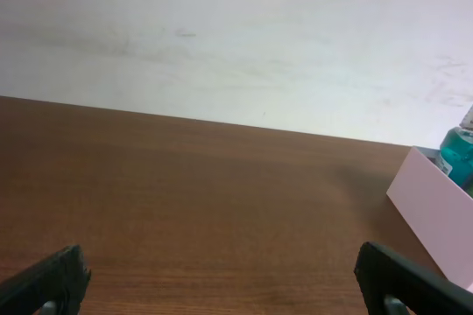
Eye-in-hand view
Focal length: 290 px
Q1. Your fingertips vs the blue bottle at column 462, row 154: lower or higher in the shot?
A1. lower

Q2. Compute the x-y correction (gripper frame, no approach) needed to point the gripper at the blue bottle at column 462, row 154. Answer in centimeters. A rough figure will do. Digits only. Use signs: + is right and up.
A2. (31, -9)

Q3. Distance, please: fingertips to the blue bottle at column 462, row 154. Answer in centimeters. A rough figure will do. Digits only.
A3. 42

